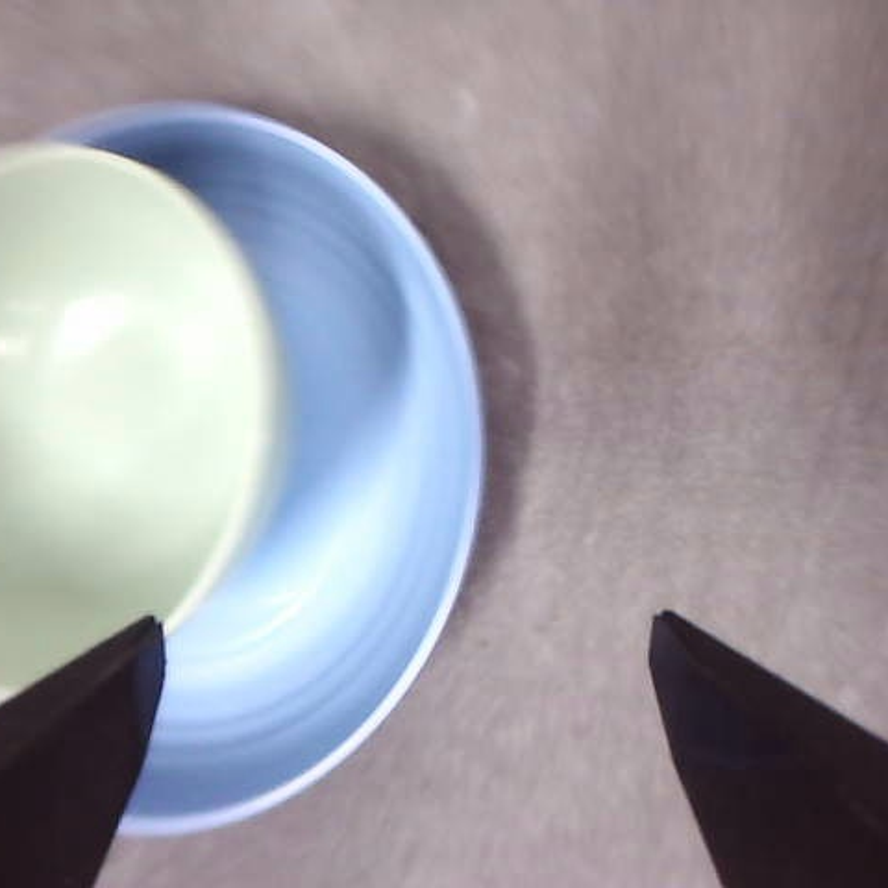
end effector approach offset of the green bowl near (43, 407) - 151mm
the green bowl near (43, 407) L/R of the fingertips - left
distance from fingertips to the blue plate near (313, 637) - 123mm
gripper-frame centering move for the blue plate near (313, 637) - left by 27mm, down by 67mm
